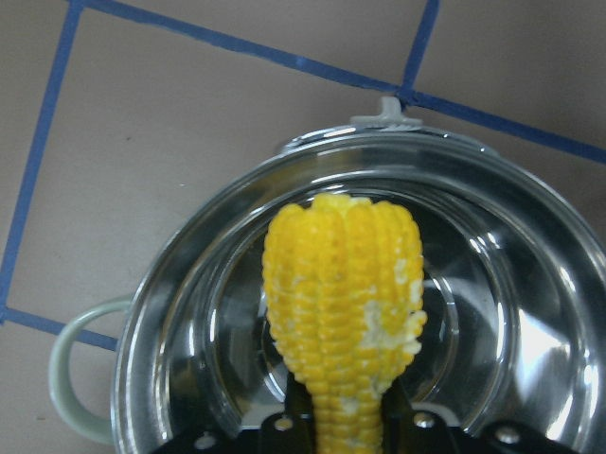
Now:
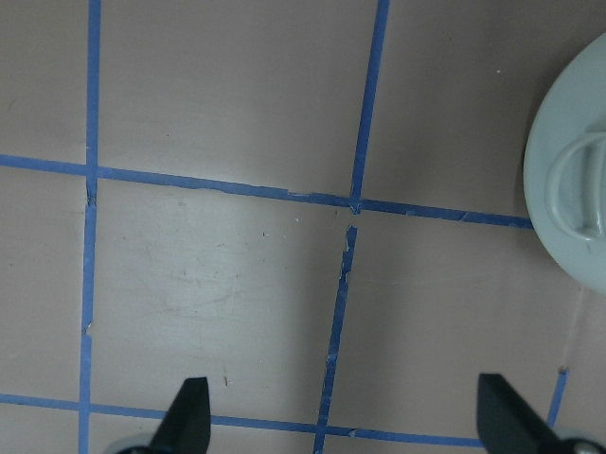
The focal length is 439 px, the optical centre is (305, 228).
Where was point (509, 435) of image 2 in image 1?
on the gripper
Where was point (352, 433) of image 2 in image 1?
out of view
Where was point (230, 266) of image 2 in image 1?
out of view
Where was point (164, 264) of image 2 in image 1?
out of view
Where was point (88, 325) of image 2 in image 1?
out of view
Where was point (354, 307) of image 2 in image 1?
out of view
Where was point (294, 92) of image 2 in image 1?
out of view
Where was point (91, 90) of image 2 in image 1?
out of view
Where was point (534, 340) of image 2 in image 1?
out of view
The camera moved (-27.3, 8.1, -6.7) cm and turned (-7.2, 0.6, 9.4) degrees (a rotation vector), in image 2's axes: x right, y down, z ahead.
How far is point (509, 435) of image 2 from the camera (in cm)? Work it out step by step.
In image 1: it moves with the camera, so can't triangulate
Estimated depth ≈ 12.2 cm
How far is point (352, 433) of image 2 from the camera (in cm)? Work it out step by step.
In image 1: out of view, so can't triangulate
Estimated depth ≈ 45.4 cm
